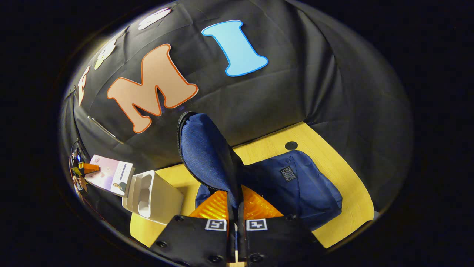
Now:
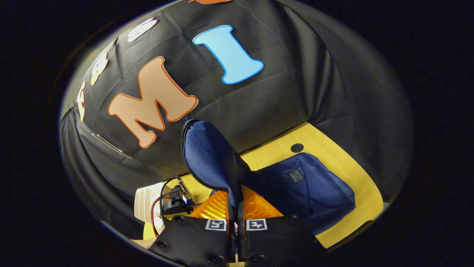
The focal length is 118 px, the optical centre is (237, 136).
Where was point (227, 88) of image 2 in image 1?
[229, 79]
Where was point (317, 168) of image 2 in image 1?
[309, 169]
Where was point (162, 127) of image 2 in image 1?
[158, 113]
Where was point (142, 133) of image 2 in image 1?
[138, 118]
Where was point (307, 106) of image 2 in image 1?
[305, 107]
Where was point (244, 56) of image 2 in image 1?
[250, 51]
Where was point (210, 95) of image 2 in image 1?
[210, 85]
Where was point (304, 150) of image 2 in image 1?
[298, 148]
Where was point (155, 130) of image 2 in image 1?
[151, 115]
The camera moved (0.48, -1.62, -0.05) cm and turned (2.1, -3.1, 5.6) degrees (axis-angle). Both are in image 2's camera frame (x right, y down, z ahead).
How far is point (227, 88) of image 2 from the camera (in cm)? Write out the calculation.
In image 1: (229, 79)
Lens distortion: too large to triangulate
Estimated depth: about 38.3 cm
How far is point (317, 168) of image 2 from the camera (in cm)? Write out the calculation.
In image 1: (309, 169)
Lens distortion: too large to triangulate
Estimated depth: about 25.6 cm
